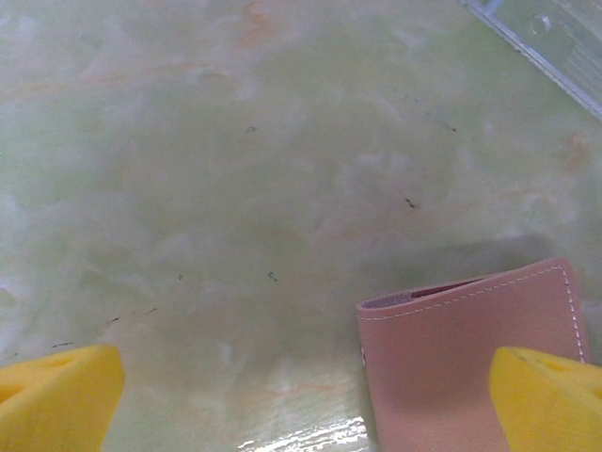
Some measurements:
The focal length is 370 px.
From the lens, the spot at pixel (248, 330) is about 5 inches away.
The spot at pixel (427, 178) has a depth from the camera of 5 inches.
The estimated depth of the spot at pixel (293, 205) from the camera is 5 inches.
Looking through the camera, the spot at pixel (143, 63) is about 5 inches away.
Seen from the camera, the spot at pixel (390, 306) lies at a depth of 4 inches.
The distance from the camera to the spot at pixel (213, 294) comes out to 5 inches.
The spot at pixel (272, 21) appears at a camera distance of 5 inches.
